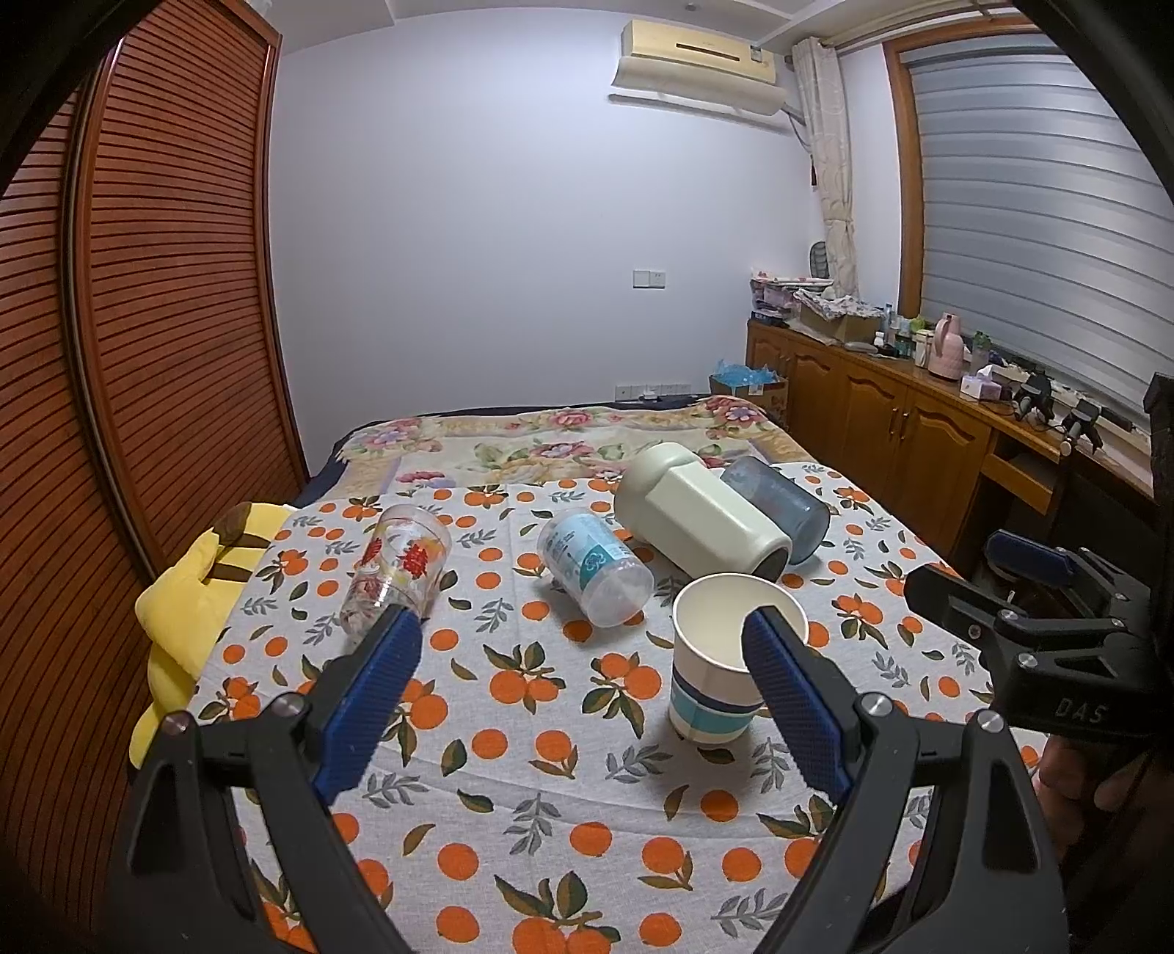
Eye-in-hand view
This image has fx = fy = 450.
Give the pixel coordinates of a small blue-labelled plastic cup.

(594,565)

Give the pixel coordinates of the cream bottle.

(698,521)

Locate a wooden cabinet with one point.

(916,434)

